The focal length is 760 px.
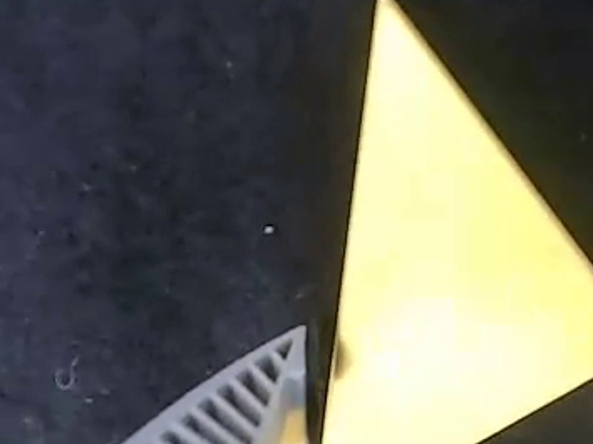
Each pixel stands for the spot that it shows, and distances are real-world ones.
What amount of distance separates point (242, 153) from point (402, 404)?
0.044 meters

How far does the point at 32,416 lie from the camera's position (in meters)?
0.133

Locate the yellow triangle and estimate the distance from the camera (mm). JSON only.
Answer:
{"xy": [456, 327], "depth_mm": 106}

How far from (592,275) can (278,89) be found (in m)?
0.049

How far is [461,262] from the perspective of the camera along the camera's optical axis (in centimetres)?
10.2

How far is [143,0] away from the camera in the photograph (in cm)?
9.6

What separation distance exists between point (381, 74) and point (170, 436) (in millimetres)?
52

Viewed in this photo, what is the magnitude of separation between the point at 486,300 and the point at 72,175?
6.0cm

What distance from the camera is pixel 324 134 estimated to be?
104 mm

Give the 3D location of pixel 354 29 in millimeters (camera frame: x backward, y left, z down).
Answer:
(-96, -7, -24)

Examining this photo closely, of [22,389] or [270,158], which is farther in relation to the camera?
[22,389]

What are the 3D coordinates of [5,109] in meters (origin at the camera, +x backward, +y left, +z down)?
(-0.104, 0.038, -0.015)

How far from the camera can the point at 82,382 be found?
128 mm

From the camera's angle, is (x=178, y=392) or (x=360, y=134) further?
(x=178, y=392)

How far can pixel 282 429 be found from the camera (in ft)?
0.337

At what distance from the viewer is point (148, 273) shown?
0.382 ft

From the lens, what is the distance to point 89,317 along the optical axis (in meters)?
0.121
